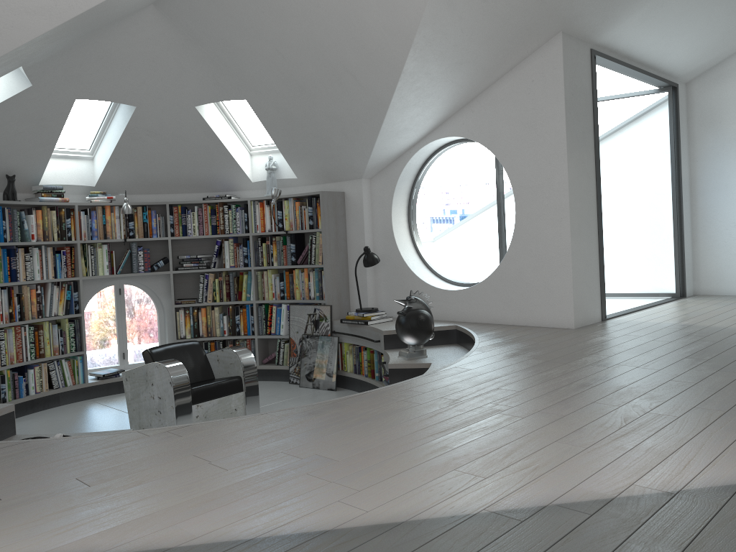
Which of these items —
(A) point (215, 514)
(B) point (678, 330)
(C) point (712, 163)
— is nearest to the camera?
(A) point (215, 514)

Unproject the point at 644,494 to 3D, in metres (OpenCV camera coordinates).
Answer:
(0.84, 0.72, 1.93)

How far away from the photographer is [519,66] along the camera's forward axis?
551 cm

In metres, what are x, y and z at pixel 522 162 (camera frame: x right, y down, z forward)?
(1.35, -0.82, 5.53)

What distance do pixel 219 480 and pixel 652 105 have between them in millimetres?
28773

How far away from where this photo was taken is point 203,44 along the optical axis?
555cm

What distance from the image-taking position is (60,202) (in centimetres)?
649

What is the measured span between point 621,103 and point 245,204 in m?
36.8

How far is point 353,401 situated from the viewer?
323 centimetres

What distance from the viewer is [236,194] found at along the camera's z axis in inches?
294

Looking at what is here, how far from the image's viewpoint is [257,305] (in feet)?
23.5

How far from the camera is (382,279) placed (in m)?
6.77

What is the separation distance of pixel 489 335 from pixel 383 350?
1049 mm

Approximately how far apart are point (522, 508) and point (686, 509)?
0.45 metres

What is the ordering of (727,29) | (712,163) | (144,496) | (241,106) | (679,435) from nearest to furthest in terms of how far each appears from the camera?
(144,496), (679,435), (727,29), (712,163), (241,106)

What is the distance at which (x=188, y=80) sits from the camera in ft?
19.7

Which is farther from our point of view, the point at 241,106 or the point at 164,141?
the point at 241,106

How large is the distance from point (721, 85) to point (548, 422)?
6.06m

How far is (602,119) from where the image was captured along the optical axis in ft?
128

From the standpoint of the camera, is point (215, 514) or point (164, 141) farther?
point (164, 141)

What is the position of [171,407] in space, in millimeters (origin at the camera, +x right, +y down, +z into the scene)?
(-1474, 1132, 4776)

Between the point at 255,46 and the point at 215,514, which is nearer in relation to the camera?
the point at 215,514

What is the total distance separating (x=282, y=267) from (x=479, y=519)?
5375 millimetres
